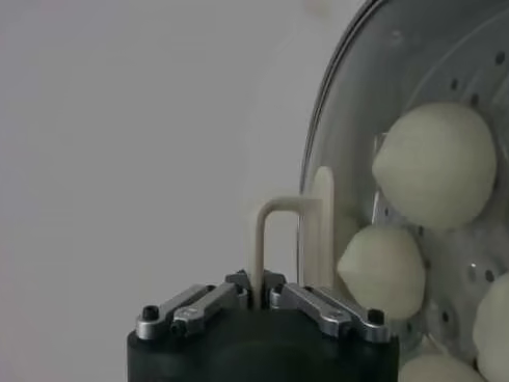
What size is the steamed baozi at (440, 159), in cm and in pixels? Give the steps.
True size: about 7.7 cm
Edges: (410, 221), (467, 107)
Apparent size = sqrt((467 - 410)^2 + (221 - 107)^2) = 127 px
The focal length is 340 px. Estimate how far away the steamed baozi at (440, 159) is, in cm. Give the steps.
Distance from the camera = focal length * true size / apparent size = 340 * 7.7 / 127 = 20.6 cm
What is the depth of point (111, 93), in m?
0.494
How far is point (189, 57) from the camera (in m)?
0.500
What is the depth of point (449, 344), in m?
0.230
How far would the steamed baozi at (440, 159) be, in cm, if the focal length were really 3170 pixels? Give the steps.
Distance from the camera = focal length * true size / apparent size = 3170 * 7.7 / 127 = 192.2 cm
